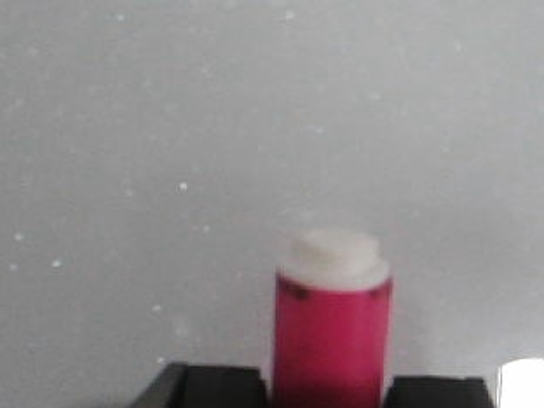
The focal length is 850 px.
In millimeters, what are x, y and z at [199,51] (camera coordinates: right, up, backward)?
(-10, 21, -118)

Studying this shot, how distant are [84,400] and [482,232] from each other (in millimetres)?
64

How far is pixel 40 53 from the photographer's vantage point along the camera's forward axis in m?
0.117

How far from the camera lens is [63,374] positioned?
0.411ft

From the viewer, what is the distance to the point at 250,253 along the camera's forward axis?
0.124m

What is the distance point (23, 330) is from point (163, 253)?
0.023 m

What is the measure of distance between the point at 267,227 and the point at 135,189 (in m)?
0.019

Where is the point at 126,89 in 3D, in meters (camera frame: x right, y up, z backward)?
(-0.020, 0.015, -0.118)

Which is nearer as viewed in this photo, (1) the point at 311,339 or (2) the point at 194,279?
(1) the point at 311,339

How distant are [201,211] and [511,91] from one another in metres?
0.048

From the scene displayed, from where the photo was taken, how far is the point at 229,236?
0.403 feet

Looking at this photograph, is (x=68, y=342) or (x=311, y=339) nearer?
(x=311, y=339)

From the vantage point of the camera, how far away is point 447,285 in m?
0.127

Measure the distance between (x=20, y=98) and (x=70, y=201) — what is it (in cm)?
1.5

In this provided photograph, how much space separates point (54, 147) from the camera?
0.119 m

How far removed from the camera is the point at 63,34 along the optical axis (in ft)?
0.383

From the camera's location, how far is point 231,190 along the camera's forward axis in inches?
4.79

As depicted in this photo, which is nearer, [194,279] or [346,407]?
[346,407]

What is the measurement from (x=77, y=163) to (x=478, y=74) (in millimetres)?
58

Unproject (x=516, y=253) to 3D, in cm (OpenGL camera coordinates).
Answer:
(3.7, -0.7, -12.7)

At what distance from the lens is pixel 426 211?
0.408ft
